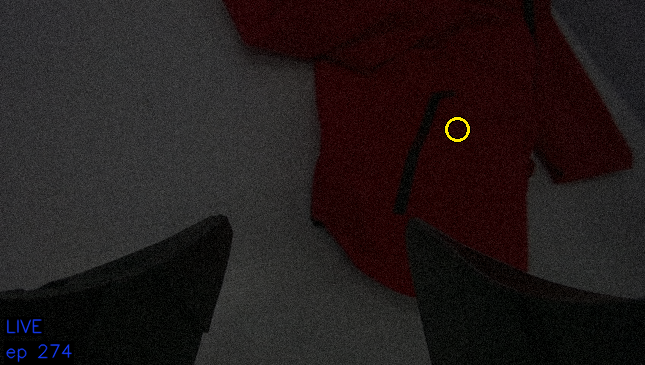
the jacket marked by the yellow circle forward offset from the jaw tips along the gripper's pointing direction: 23 cm
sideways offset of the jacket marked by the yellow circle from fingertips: 16 cm to the right
